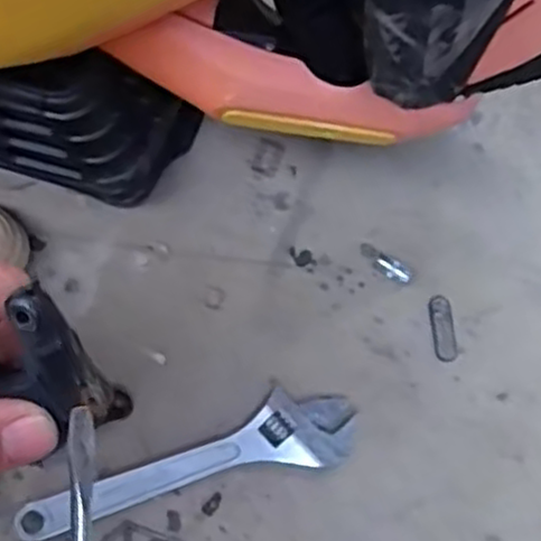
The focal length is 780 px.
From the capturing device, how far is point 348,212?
895 millimetres

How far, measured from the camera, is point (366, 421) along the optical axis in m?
0.827

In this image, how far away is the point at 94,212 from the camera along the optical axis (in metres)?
0.841

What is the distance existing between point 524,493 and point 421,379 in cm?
15.0

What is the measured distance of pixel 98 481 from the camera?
2.457 ft

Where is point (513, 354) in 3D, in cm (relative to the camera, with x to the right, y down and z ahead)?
(25.0, 9.1, 87.6)

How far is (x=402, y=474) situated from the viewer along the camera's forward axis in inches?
32.35

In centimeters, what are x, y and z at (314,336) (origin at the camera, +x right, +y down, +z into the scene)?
(4.2, 7.2, 84.3)

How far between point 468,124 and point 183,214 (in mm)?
338

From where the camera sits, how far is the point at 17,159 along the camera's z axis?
2.484 ft

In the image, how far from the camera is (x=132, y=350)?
808mm

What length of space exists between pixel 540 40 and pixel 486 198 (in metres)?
0.328

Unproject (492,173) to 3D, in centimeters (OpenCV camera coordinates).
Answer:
(23.7, -10.5, 92.4)

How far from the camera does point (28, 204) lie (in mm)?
826

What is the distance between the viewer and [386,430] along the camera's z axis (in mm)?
830

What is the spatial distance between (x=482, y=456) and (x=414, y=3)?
0.533 meters

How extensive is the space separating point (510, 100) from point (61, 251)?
0.528 m

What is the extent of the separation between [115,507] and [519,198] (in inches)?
21.72
